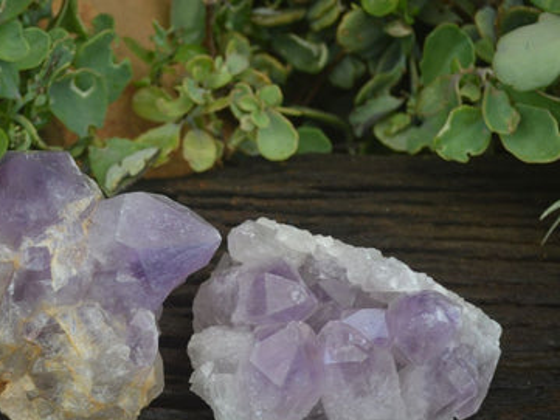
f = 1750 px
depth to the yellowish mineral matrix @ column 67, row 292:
64.9 centimeters
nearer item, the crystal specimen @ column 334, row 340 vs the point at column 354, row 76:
The crystal specimen @ column 334, row 340
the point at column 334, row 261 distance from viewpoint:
67.5 centimeters
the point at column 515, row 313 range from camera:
70.0 centimeters
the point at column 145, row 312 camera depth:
65.5 centimeters
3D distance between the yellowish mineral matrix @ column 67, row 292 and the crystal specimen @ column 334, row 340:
10.0 centimeters
